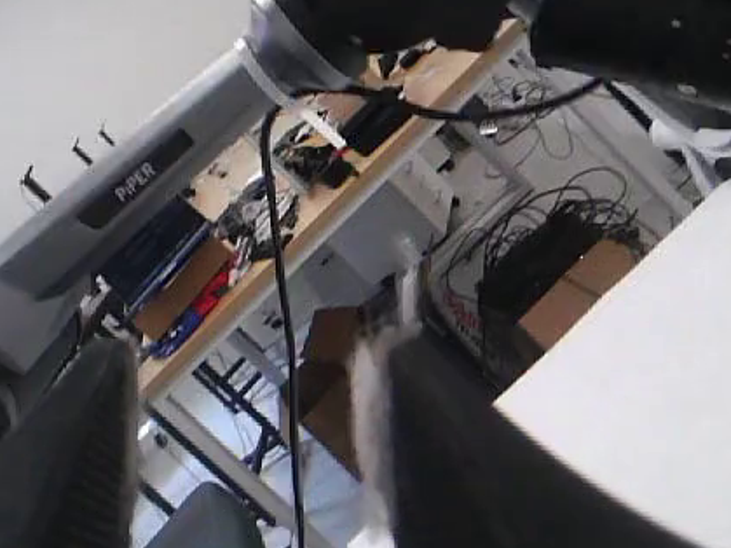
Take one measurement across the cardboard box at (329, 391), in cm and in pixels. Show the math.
Real size ≈ 40.4 cm
Endpoints: (328, 450), (331, 307)
Size in pixels = √((331 − 328)² + (450 − 307)²) = 143 px
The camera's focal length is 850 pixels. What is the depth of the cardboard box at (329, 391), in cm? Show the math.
Distance from the camera = focal length × real size ÷ size in pixels = 850 × 40.4 ÷ 143 = 240.1 cm
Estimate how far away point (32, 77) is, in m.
4.78
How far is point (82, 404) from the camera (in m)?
0.10
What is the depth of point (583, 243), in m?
2.07
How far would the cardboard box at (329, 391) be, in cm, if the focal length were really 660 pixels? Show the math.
Distance from the camera = focal length × real size ÷ size in pixels = 660 × 40.4 ÷ 143 = 186.5 cm
